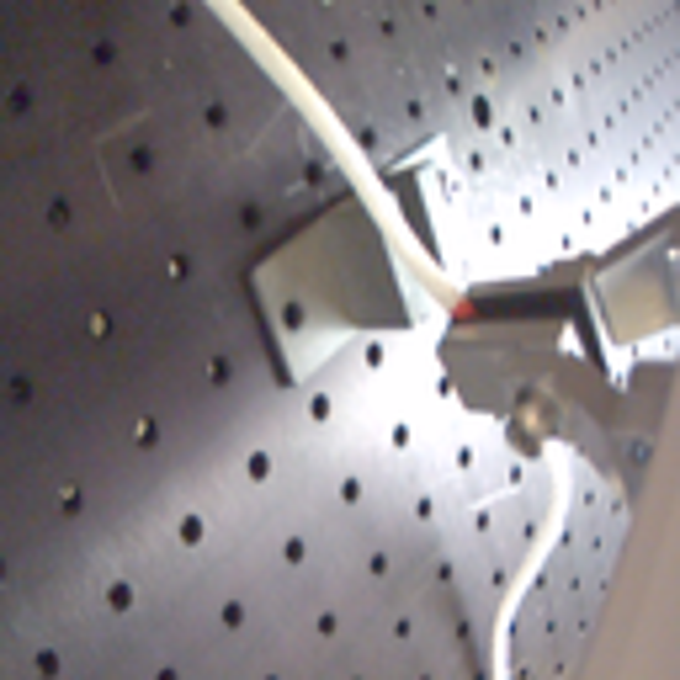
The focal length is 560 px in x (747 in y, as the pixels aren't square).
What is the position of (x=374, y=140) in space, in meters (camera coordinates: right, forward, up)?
(0.010, 0.186, 0.052)

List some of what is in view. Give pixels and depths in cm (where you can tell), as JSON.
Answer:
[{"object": "fixture", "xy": [332, 268], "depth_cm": 17.1}, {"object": "cable", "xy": [321, 119]}]

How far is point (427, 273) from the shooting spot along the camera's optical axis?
0.133 metres

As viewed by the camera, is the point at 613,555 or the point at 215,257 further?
the point at 613,555

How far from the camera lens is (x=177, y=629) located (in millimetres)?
149

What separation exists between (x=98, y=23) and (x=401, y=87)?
0.106 metres

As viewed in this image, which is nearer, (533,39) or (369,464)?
(369,464)

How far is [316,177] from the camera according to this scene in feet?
0.576

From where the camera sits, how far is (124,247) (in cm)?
13.8

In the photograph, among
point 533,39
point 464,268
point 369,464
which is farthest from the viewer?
point 533,39

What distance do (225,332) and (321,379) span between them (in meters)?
0.034

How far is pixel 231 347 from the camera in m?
0.157

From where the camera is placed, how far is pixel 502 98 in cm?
22.4

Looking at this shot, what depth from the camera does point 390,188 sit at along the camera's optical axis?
0.170 metres

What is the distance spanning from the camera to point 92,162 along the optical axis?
0.434ft

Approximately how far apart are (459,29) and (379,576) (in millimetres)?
162

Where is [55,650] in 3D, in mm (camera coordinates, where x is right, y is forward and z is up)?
(-77, 128, -62)

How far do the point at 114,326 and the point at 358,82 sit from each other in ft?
0.329
